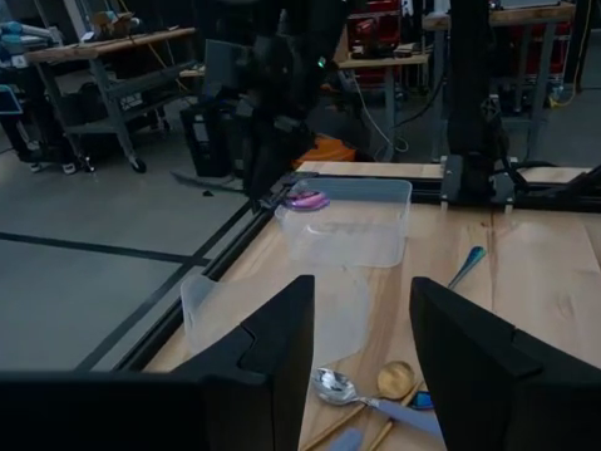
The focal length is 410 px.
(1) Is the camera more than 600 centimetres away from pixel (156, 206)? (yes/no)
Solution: no
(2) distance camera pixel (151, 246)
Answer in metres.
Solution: Approximately 2.482 metres.
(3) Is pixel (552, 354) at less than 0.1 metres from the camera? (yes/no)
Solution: yes
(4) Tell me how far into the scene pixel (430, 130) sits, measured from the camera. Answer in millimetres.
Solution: Estimated at 3388 millimetres.
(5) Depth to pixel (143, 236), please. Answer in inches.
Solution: 102.7 inches from the camera.
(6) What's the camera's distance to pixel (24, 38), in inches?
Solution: 139.7 inches from the camera.
